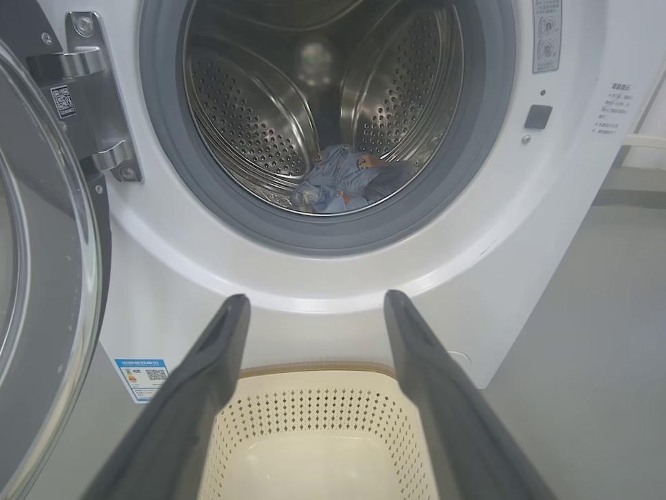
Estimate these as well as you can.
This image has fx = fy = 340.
Question: Identify whichever of point [409, 232] and point [582, 292] lies farther from the camera. Use a full sentence.
Answer: Of point [409, 232] and point [582, 292], the more distant from the viewpoint is point [582, 292].

Question: Along the viewing direction, how far away is point [633, 338]? No need to be exact. Use a full sentence.
Answer: Relative to the camera, point [633, 338] sits at a depth of 70 cm.

Question: Give me the depth of point [113, 146]. No need to be exact. Use a full sentence.
Answer: The depth at point [113, 146] is 27 cm.

Question: Find the distance between point [503, 265] and the camera. No need to be exact. Use a full sentence.
Answer: In camera coordinates, point [503, 265] has a depth of 40 cm.

Question: Please tell me the depth of point [325, 364] as seen from the camera. No need to be exact. Use a full sentence.
Answer: The distance from the camera to point [325, 364] is 46 cm.

Question: What distance separates point [288, 369] from the camera? No need to be exact. Use a full sentence.
Answer: Point [288, 369] sits 45 cm from the camera.

